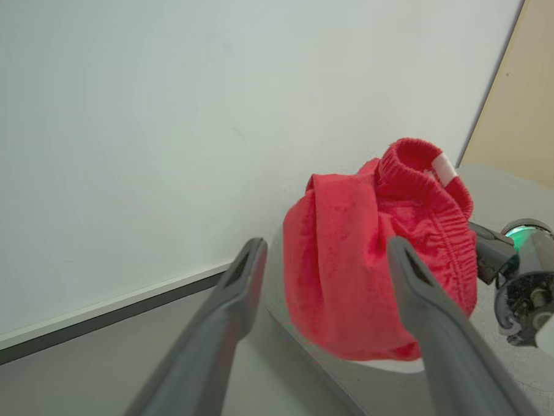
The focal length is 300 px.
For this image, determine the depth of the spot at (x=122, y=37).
0.516 metres
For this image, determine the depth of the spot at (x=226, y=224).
0.803 metres
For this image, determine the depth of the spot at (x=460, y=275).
0.164 metres
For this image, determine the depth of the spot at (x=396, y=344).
0.168 metres
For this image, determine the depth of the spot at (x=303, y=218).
0.208 metres
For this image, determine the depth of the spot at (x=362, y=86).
0.881 metres
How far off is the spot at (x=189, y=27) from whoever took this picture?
0.565 metres
